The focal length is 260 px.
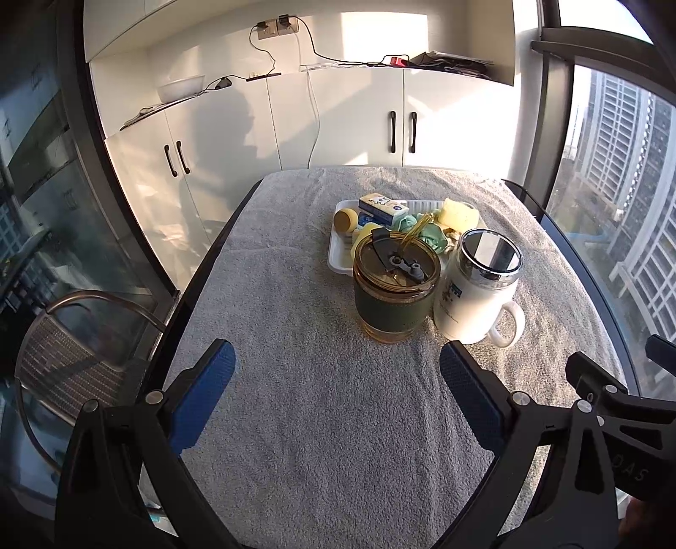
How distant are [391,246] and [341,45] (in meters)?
1.009

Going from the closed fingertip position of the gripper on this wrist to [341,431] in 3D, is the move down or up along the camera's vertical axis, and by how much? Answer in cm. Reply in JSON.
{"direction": "down", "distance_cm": 12.9}

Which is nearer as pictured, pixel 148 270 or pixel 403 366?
pixel 403 366

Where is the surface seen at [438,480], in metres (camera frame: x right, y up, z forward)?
(0.100, -0.204, 0.176)

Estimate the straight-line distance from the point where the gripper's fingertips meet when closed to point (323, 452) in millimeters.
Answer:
167

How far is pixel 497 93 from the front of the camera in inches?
20.86

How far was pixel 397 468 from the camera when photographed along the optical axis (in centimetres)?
19.4

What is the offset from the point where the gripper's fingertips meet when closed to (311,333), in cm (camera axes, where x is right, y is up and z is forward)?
(-3.0, -4.4, 18.8)

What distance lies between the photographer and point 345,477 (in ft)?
0.630

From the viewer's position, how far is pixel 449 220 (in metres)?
0.382

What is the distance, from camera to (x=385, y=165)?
74.7 centimetres

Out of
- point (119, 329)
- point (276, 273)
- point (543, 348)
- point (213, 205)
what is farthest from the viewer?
point (119, 329)

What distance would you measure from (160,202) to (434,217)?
101.7 centimetres

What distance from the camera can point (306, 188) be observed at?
605 mm

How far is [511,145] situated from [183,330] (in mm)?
990

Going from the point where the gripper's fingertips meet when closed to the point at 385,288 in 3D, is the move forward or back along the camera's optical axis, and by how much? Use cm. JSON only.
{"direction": "forward", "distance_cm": 9.8}

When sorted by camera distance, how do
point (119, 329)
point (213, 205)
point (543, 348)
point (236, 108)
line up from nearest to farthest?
point (543, 348) → point (236, 108) → point (213, 205) → point (119, 329)

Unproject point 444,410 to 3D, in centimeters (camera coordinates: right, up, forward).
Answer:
(11.5, -14.8, 23.1)

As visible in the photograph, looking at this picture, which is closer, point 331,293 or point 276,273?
point 331,293

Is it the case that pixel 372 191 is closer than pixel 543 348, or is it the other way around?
pixel 543 348

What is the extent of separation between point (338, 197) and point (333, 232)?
0.585 feet

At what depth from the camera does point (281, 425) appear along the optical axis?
0.235 m

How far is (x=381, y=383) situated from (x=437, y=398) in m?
0.066

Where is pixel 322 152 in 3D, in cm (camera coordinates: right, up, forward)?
(-4.1, 35.7, 73.2)

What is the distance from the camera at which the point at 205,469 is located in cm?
19.2

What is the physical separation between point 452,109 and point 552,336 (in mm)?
650

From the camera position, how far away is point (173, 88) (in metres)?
0.631
